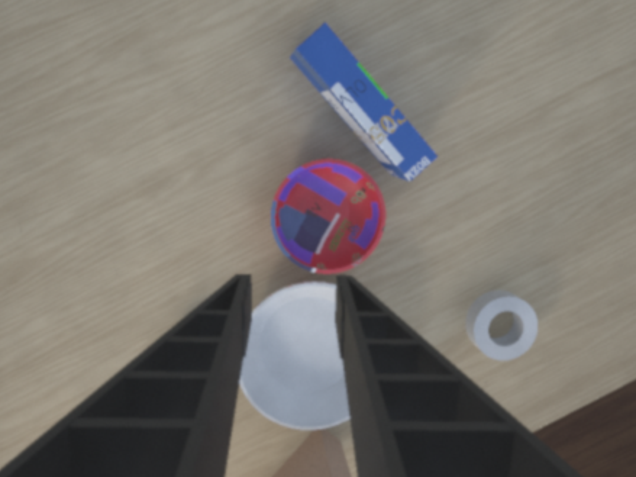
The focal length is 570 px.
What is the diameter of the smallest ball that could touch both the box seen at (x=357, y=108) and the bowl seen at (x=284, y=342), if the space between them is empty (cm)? 9.9 centimetres.
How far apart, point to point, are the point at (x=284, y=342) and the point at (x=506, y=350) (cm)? 19.3 centimetres.
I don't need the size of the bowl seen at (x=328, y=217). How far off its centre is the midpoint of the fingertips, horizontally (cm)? 6.4 centimetres.
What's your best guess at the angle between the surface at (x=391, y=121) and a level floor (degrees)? 0 degrees.
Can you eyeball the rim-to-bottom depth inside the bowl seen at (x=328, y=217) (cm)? 2.8 centimetres.
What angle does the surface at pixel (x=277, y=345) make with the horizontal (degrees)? 0 degrees.
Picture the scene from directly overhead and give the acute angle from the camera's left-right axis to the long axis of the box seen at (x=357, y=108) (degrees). 49 degrees.
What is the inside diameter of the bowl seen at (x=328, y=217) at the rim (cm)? 8.6 centimetres.
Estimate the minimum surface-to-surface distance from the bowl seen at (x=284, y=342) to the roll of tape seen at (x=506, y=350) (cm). 8.0 centimetres.
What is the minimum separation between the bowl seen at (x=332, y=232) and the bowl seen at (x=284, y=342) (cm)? 0.8 centimetres.
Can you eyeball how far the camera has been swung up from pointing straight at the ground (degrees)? 14 degrees.
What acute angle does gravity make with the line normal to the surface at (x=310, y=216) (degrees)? 0 degrees.
